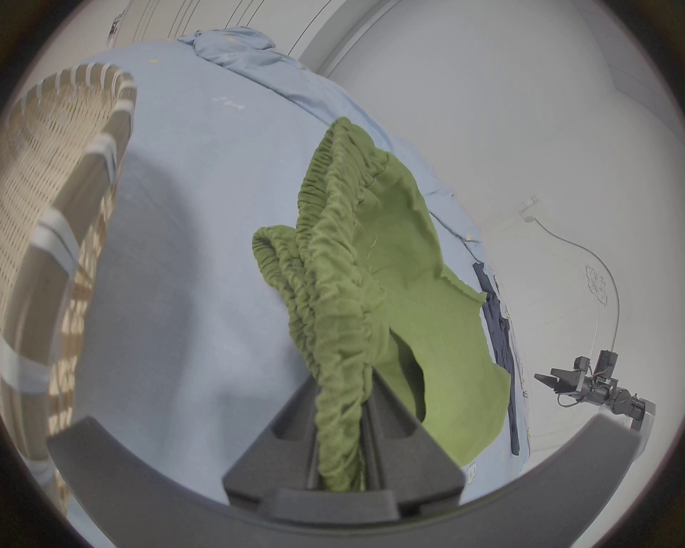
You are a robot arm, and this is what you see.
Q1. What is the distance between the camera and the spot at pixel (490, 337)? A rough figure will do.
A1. I'd estimate 431 millimeters.

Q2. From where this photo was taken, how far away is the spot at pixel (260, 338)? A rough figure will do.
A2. It's 102 millimeters away.

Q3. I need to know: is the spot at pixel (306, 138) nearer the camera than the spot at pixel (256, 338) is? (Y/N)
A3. N

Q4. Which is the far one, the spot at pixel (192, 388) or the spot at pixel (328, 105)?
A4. The spot at pixel (328, 105) is deeper.

